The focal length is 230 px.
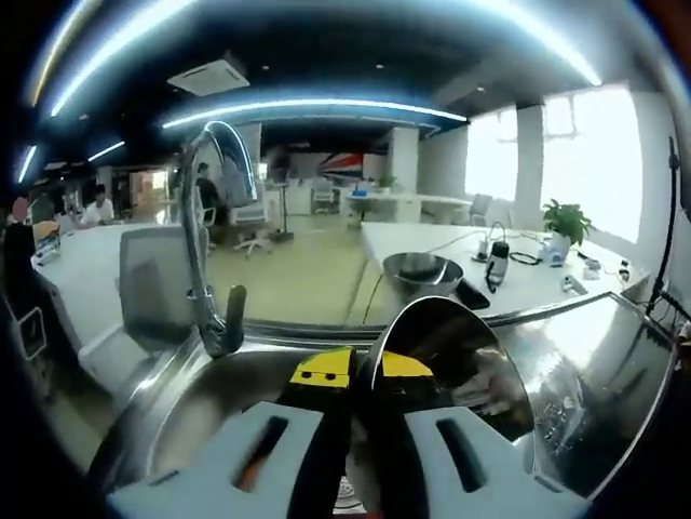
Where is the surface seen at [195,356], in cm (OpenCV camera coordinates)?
(-24.6, 16.8, 26.7)

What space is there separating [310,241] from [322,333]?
3.506 m

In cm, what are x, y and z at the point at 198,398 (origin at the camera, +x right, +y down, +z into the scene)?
(-21.1, 20.4, 20.7)

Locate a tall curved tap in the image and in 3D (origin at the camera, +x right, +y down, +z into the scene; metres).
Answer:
(194, 240), at (-0.200, -0.010, 0.240)

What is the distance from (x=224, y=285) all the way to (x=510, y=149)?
15.896 feet

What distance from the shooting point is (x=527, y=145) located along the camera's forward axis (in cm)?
269.4

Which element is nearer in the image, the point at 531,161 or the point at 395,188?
the point at 531,161

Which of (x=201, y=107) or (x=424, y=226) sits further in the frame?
(x=201, y=107)

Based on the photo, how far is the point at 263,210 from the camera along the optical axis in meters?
2.876

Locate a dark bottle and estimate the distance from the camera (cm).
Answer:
(497, 263), 61.4 cm

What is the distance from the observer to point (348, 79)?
281.4 cm

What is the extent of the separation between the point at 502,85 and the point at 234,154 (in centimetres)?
415.1

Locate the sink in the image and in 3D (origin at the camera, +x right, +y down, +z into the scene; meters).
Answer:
[204,417], at (-0.195, 0.222, 0.189)

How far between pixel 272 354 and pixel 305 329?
2.78 inches

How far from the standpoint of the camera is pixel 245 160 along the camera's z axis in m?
0.141

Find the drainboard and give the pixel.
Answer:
(606, 356)

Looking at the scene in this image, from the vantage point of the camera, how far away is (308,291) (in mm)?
2226

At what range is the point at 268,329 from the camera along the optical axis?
35.9 cm

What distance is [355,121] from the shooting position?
185.96 inches

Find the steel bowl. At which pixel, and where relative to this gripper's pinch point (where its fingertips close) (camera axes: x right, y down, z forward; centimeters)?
[459, 372], offset (9.3, 5.4, 3.5)

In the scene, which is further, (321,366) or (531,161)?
(531,161)

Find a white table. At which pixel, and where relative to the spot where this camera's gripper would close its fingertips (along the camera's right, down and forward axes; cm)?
(539, 287), offset (65.8, 8.4, 47.7)

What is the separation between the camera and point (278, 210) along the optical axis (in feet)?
13.344
